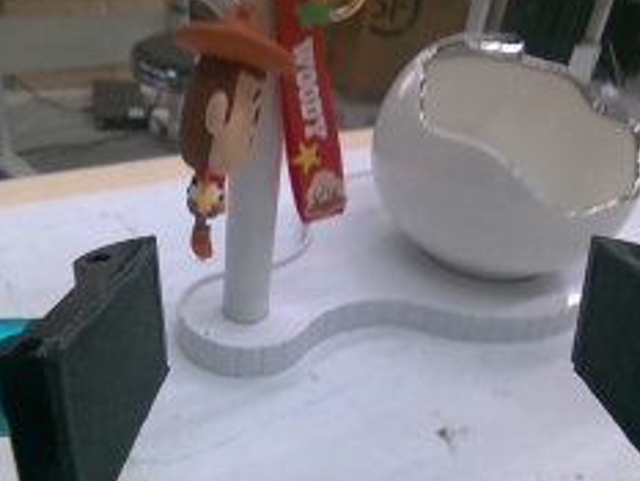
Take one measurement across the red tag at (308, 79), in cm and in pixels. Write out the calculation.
Actual size ~ 1.6 cm
Edges: (282, 82), (328, 78)
Size in pixels = sqrt((328 - 282)**2 + (82 - 78)**2) = 46 px
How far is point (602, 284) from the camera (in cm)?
9.8
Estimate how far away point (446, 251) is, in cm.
28.9
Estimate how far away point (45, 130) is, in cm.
196.9
